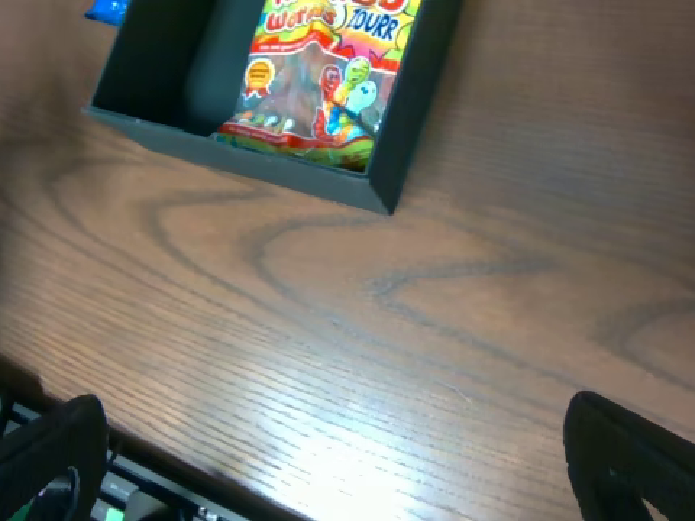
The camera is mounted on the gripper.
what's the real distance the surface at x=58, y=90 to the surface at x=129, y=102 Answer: approx. 146 millimetres
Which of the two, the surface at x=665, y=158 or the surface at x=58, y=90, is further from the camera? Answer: the surface at x=58, y=90
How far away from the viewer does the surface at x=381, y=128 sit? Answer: approx. 247 millimetres
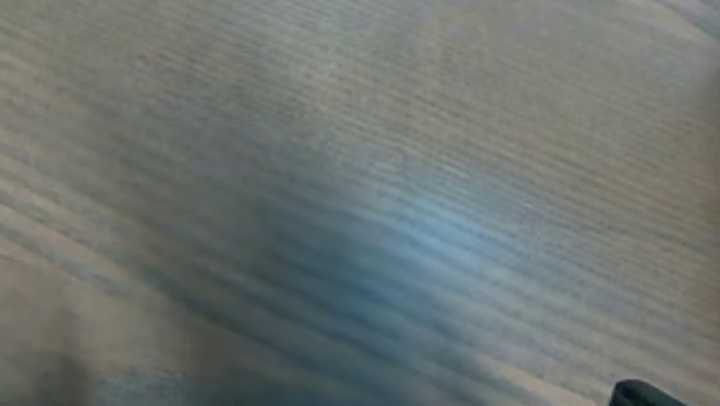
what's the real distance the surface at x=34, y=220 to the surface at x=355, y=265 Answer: approx. 91 millimetres
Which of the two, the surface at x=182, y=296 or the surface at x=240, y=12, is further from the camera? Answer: the surface at x=240, y=12
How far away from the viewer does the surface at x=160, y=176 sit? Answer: approx. 205 millimetres
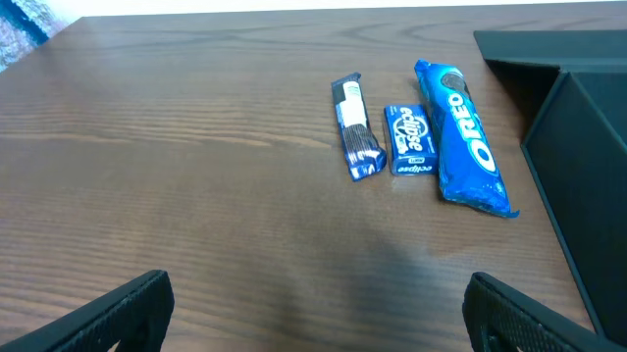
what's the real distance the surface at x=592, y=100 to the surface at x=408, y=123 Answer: approx. 131 millimetres
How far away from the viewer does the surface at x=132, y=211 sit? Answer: approx. 282 millimetres
